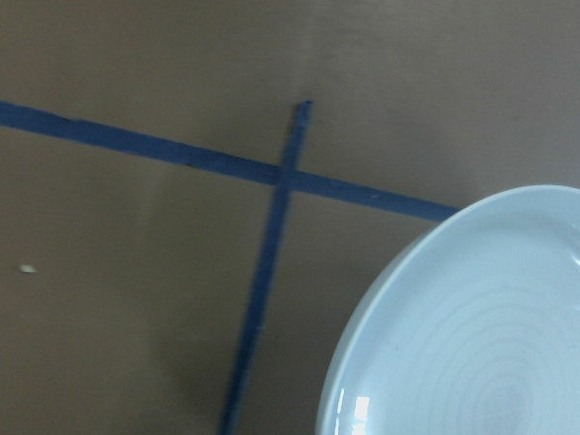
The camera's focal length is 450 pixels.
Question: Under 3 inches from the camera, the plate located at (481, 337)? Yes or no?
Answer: no

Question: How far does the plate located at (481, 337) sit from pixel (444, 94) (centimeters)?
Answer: It comes to 13.7 centimeters.

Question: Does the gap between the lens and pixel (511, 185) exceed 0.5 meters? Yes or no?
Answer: no

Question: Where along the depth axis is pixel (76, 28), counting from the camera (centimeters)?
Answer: Approximately 19.1 centimeters.

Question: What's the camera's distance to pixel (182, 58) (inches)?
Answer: Looks like 8.1 inches.

